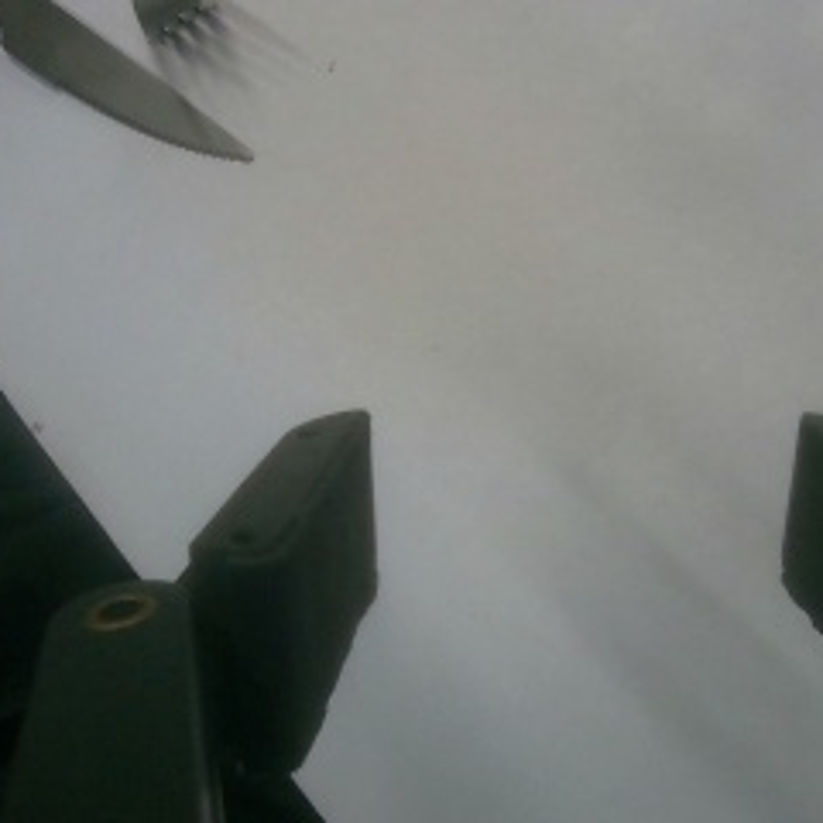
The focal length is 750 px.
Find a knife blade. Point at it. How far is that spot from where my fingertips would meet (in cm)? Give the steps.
Where the fingertips would meet: at (571, 468), depth ≈ 11.2 cm
Knife blade: at (46, 39), depth ≈ 22.5 cm
Forward = object depth - fingertip depth = 22.5 - 11.2 = 11.3 cm
Right of the fingertips ≈ -15.1 cm
Down from the fingertips ≈ -12.3 cm
Straight-line distance = sqrt(forward^2 + right^2 + down^2) = sqrt(11.3^2 + (-15.1)^2 + (-12.3)^2) = 22.5 cm
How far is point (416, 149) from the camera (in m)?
0.20
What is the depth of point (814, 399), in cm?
16.3
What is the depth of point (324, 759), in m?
0.16
